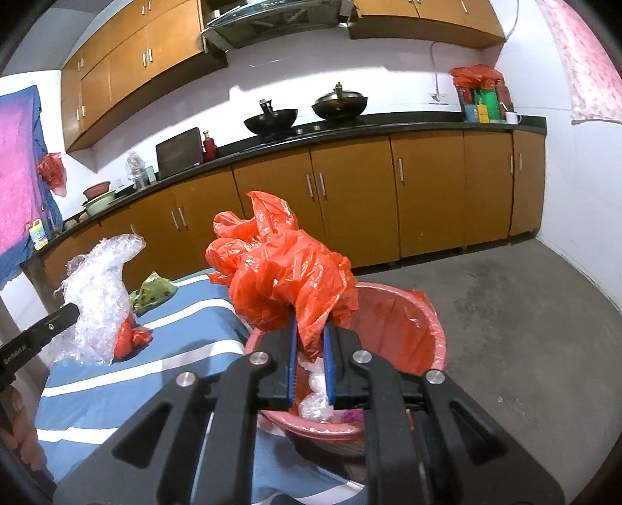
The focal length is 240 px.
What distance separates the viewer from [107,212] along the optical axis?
115.6 cm

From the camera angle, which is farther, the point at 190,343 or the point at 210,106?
the point at 210,106

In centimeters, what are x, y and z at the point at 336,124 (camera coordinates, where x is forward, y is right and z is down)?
(117.6, 14.7, -71.6)

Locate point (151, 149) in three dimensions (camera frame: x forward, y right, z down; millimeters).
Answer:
(1503, -1297, -852)

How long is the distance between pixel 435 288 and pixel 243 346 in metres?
1.01

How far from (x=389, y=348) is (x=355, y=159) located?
2.817ft

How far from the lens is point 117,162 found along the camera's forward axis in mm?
1543

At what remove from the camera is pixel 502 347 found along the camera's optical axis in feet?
2.09

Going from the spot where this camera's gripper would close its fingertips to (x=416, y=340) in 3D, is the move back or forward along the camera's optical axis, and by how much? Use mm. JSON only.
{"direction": "forward", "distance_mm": 198}

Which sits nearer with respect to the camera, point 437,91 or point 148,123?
point 437,91

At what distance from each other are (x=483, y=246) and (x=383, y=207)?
782 millimetres

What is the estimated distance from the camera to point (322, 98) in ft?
3.56

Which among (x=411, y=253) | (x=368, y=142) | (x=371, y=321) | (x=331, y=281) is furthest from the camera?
(x=411, y=253)

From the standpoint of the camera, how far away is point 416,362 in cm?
31.0

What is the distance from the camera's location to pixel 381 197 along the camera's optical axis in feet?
3.57

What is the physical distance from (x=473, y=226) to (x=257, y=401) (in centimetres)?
143.4

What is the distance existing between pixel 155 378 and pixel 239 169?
3.214 ft

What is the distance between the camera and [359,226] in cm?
116.4

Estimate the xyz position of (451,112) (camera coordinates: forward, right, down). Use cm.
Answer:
(127.8, 102.8, -102.0)

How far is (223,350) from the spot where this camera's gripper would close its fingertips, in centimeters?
26.1

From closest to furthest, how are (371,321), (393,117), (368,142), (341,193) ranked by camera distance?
(371,321) < (368,142) < (341,193) < (393,117)

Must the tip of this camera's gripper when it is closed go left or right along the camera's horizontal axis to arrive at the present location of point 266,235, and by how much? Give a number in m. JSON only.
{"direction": "left", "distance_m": 0.024}

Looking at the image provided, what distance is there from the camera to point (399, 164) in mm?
1008

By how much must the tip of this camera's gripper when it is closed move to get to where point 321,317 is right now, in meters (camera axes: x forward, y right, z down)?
(-0.032, 0.004, -0.010)

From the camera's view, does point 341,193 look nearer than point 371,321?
No

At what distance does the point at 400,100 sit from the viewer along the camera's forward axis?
51.36 inches

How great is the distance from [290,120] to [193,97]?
89.1 cm
